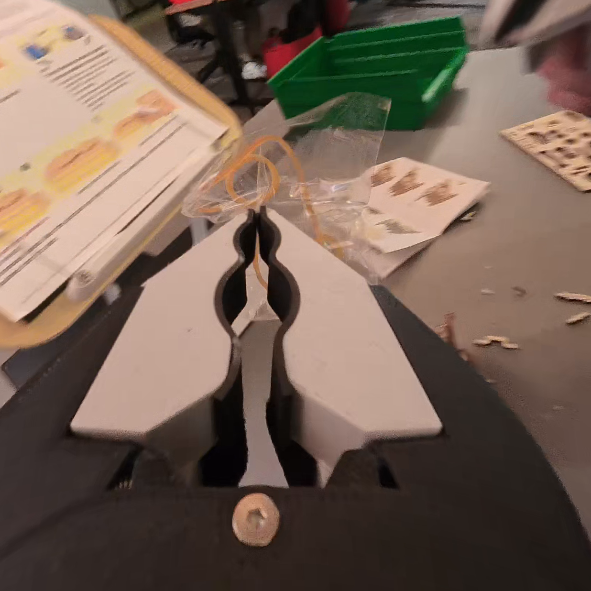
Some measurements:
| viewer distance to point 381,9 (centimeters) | 330 |
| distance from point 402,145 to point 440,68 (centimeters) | 23 |
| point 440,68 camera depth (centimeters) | 70 |
